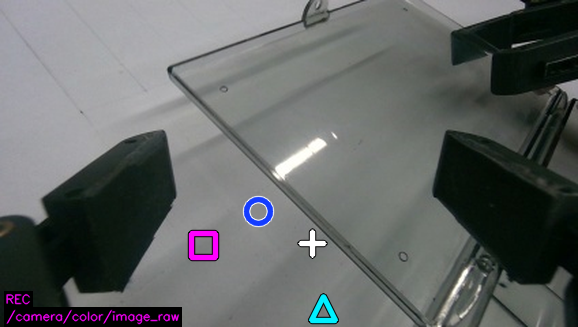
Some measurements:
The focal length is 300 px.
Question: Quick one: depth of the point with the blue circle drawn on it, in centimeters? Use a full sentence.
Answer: From the lens, the point with the blue circle drawn on it is about 13.0 cm away.

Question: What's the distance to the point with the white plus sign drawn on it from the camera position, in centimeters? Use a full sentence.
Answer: The camera is separated from the point with the white plus sign drawn on it by 12.8 cm.

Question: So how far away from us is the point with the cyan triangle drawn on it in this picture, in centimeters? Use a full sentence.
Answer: From where the picture was taken, the point with the cyan triangle drawn on it is about 11.4 cm away.

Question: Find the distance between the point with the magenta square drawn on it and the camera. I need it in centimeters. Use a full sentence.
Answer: Along the camera's viewing axis, the point with the magenta square drawn on it is 11.6 cm out.

